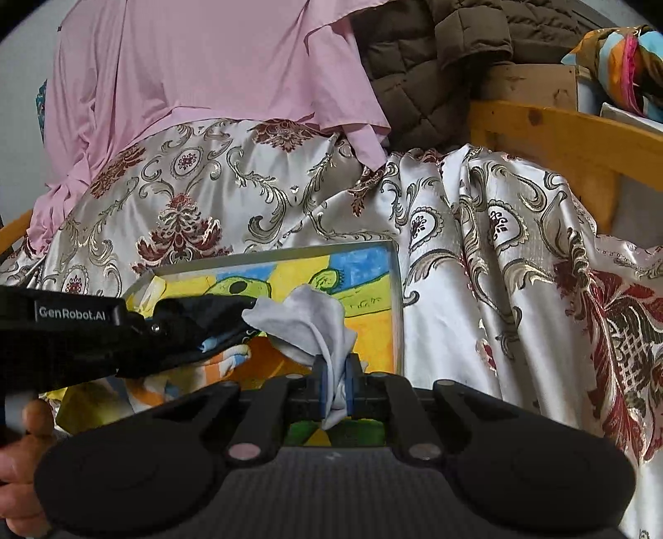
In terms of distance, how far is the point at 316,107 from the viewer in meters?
0.540

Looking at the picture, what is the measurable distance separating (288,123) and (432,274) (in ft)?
1.549

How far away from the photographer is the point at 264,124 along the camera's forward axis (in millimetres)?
497

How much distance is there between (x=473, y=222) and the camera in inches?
10.88

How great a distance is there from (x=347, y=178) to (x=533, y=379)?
439mm

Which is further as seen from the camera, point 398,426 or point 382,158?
point 382,158

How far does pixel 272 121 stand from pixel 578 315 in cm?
56.7

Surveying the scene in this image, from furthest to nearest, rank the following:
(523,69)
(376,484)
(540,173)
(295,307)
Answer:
(523,69), (540,173), (295,307), (376,484)

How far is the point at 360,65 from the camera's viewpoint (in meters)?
0.489

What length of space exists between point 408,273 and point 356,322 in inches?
2.64

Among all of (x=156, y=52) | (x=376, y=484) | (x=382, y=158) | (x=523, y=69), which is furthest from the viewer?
(x=156, y=52)

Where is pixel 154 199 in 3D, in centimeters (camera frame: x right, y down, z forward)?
(-30.5, -15.0, 43.6)

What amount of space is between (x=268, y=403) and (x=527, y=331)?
165mm

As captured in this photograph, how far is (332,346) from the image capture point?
5.26 inches

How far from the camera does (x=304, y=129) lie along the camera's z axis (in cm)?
53.2

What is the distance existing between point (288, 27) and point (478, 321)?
924 mm

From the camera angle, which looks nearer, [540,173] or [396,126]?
[540,173]

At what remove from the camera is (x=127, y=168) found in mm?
472

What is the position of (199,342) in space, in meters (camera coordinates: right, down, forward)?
(-0.083, 0.033, 0.172)

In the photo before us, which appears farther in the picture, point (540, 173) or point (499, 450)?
point (540, 173)

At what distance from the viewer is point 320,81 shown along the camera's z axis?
0.504m

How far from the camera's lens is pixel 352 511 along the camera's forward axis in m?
0.041

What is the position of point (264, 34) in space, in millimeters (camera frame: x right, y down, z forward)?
(-208, -736, 646)
